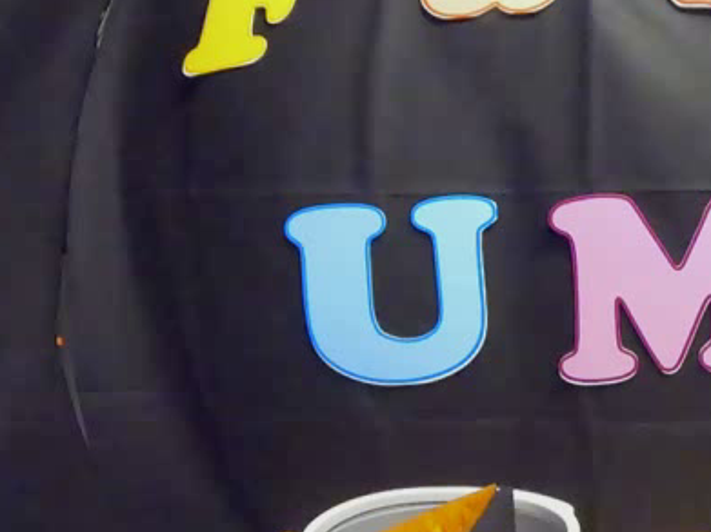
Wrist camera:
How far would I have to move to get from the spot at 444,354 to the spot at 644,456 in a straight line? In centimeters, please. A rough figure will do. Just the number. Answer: 35
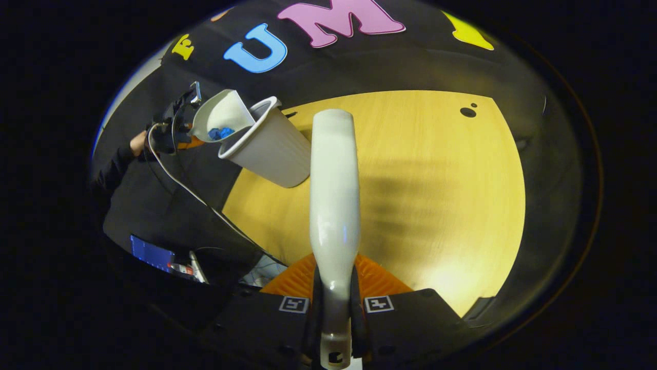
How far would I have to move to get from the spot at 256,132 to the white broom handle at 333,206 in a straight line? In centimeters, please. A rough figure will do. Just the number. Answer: 30
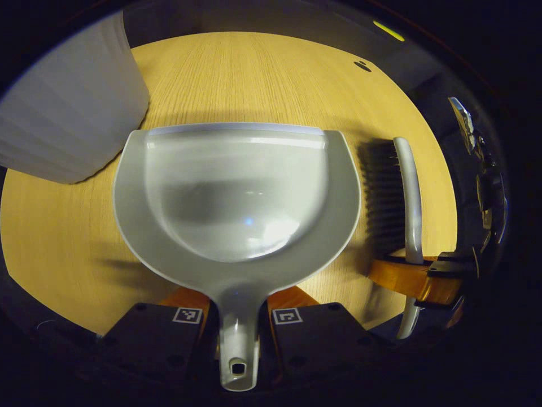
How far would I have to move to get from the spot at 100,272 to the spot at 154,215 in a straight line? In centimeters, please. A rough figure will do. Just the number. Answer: 10
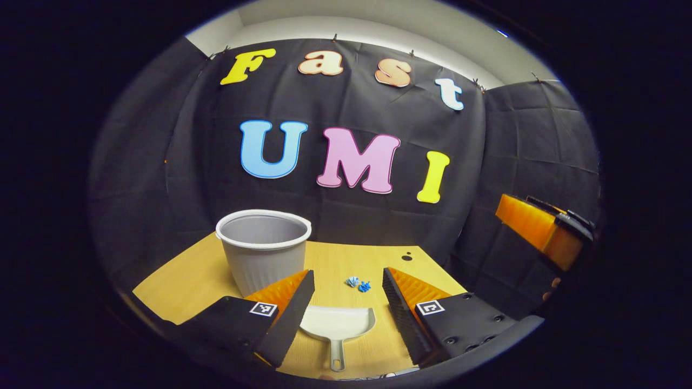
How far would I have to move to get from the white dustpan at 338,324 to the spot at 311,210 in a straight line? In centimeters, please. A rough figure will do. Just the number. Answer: 57
